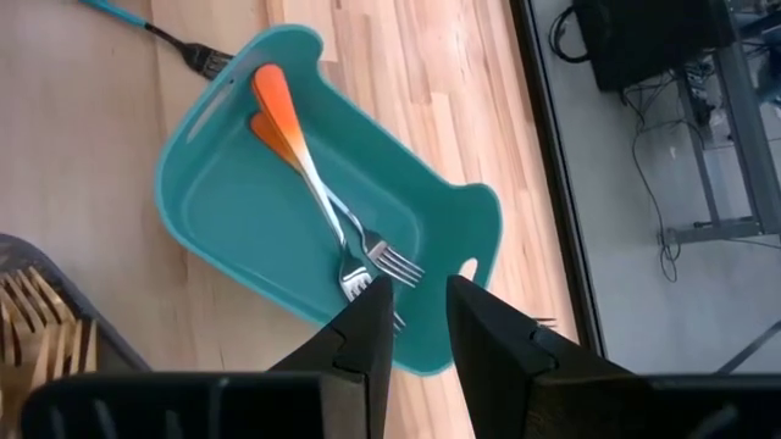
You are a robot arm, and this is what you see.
the teal tray @ <200, 200> depth along approach from the fingertips: 14.2cm
left or right from the jaws to the teal tray @ <200, 200>: Left
